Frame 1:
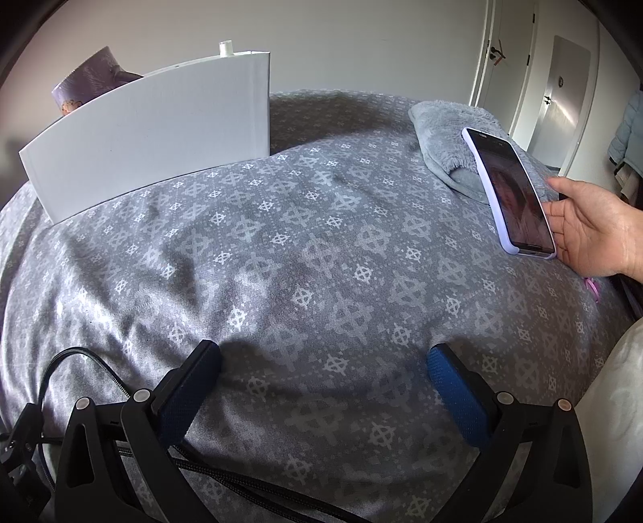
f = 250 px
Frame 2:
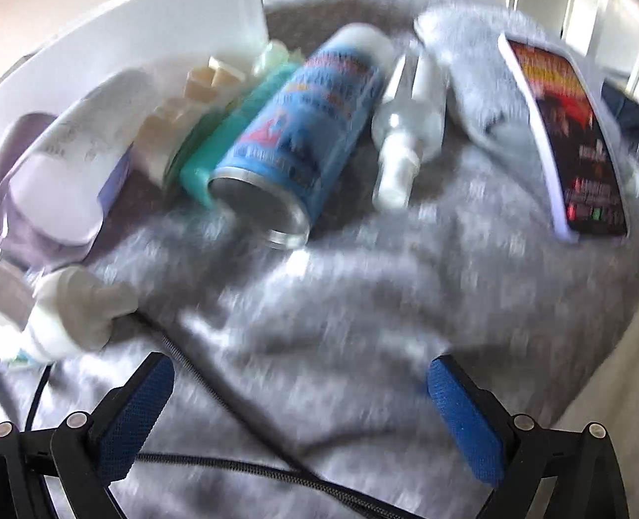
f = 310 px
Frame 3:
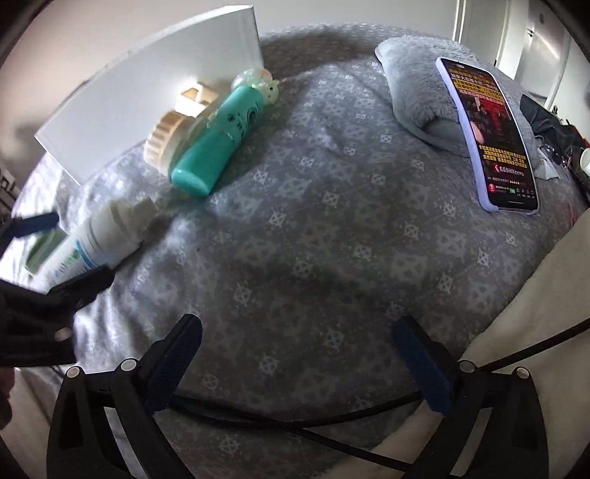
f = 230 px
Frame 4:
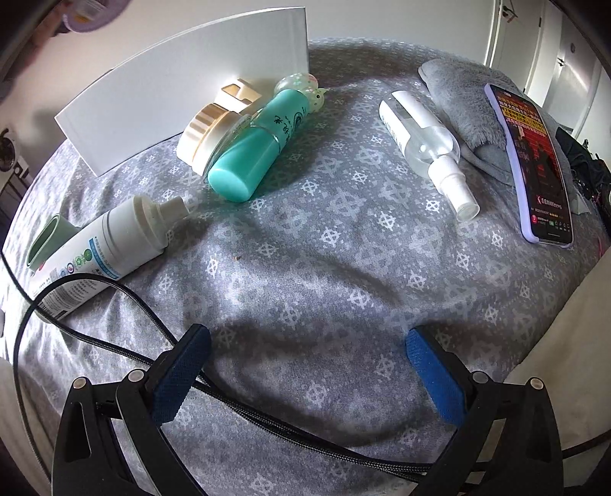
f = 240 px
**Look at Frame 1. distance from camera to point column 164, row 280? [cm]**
13.7 centimetres

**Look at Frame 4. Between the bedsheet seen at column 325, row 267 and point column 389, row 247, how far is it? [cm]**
4.0 centimetres

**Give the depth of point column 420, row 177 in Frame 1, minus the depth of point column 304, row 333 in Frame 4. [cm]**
9.3 centimetres

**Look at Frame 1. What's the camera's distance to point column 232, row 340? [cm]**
12.4 centimetres

